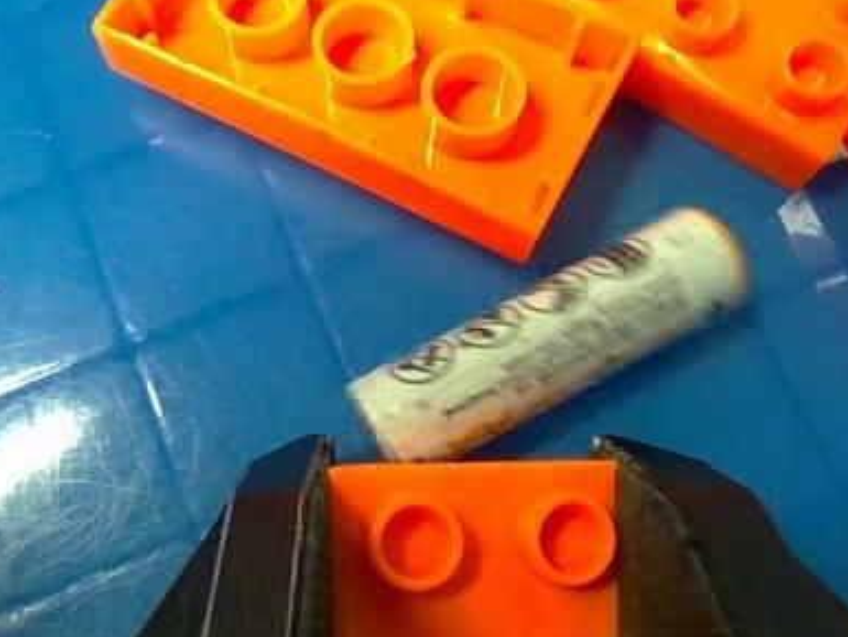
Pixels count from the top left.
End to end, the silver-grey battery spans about 5 cm.
